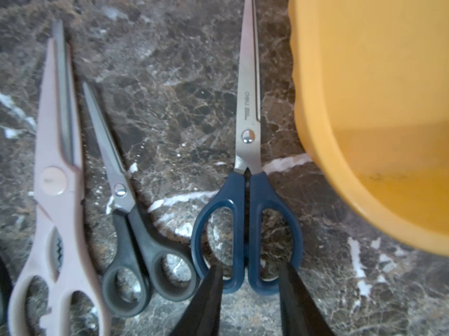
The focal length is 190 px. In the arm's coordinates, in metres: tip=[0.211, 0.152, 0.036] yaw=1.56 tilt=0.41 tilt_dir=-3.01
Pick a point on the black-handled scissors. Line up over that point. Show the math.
Black-handled scissors: pixel (144, 246)
Where the gripper would land: (250, 255)
Error right in the picture ≈ -0.068 m
Error up in the picture ≈ 0.002 m
Picture right, in the arm's axes = (cos(yaw), sin(yaw)) = (cos(1.56), sin(1.56)) = (0.011, 1.000)
Picture up, in the arm's axes = (-sin(yaw), cos(yaw)) = (-1.000, 0.011)
Move = error right × picture right + error up × picture up = -0.068 × (0.011, 1.000) + 0.002 × (-1.000, 0.011) = (-0.003, -0.068) m
Goal = tip + move = (0.211, 0.152) + (-0.003, -0.068) = (0.208, 0.084) m
Length of the move = √((-0.003)² + (-0.068)²) = 0.068 m
Lined up before the move (within 0.02 m)? 0.068 ≥ 0.02, so no
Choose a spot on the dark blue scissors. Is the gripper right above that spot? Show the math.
Dark blue scissors: pixel (230, 197)
Where the gripper would land: (250, 255)
Error right in the picture ≈ -0.012 m
Error up in the picture ≈ 0.033 m
Picture right, in the arm's axes = (cos(yaw), sin(yaw)) = (cos(1.56), sin(1.56)) = (0.011, 1.000)
Picture up, in the arm's axes = (-sin(yaw), cos(yaw)) = (-1.000, 0.011)
Move = error right × picture right + error up × picture up = -0.012 × (0.011, 1.000) + 0.033 × (-1.000, 0.011) = (-0.033, -0.012) m
Goal = tip + move = (0.211, 0.152) + (-0.033, -0.012) = (0.178, 0.140) m
Length of the move = √((-0.033)² + (-0.012)²) = 0.035 m
Lined up (within 0.02 m)? 0.035 ≥ 0.02, so no
